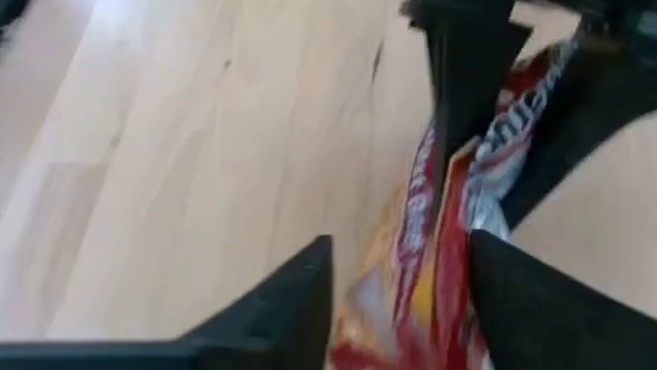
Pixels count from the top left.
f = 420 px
Distance from the surface at (494, 229) to the surface at (627, 172)?
Answer: 14.3 cm.
what is distance of the surface at (4, 142) to the camera
Answer: 24.2 cm.
How much distance separates the camera from the surface at (477, 308)?
Answer: 9.3 cm.
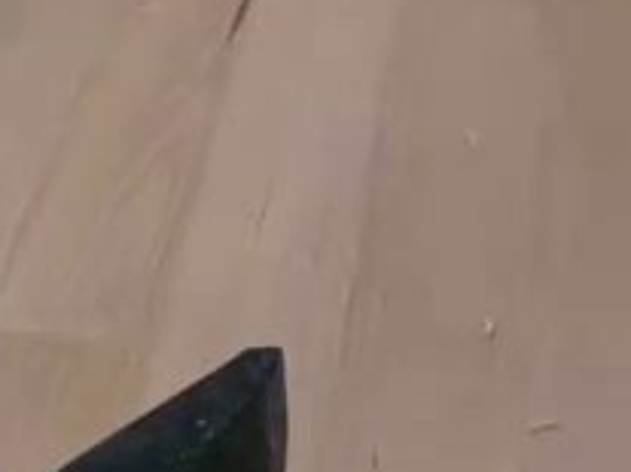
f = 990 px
Distance from the surface at (425, 150) to the surface at (474, 400)?
Answer: 8.1 cm.
what is distance of the surface at (355, 80) to the camera
Answer: 30.6 cm.
How much distance separates the camera from the surface at (474, 400)?
Answer: 24.0 cm.
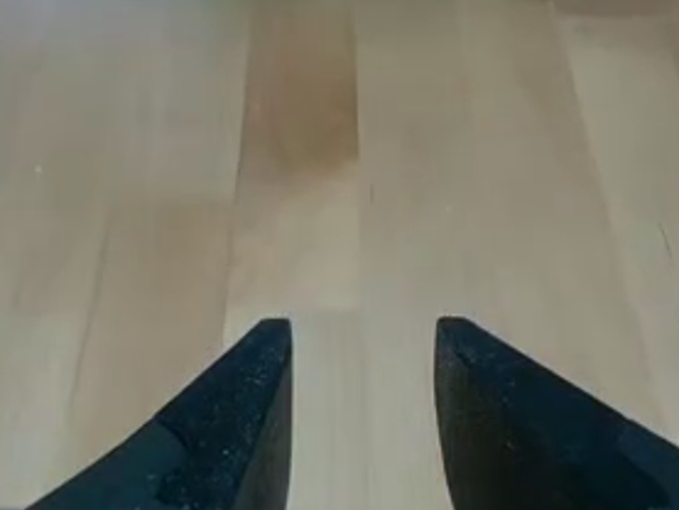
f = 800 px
Distance from the surface at (569, 138) to the surface at (670, 226)?
Answer: 5.2 cm.
what is distance of the surface at (3, 425) to the camera
Answer: 24.7 cm.
How much distance separates the camera from the surface at (479, 67)?
Answer: 34.6 cm.
